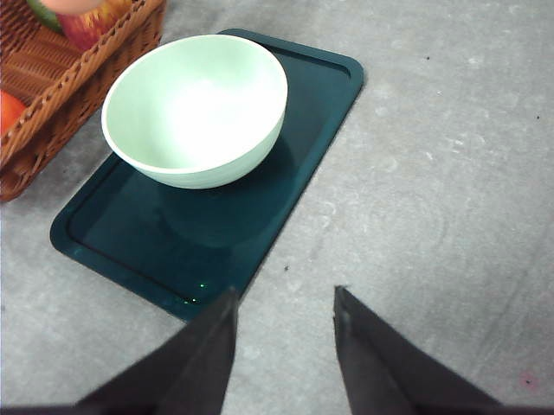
Q: Does the tray at (176, 245) appear somewhere other than left of the photo's centre?
A: no
Q: Between the green avocado and the image centre, which has the larger pixel x-coordinate, the centre or the object?
A: the centre
Q: Suppose I mirror this picture across its horizontal axis. Would the green avocado then appear on the left or right?
A: left
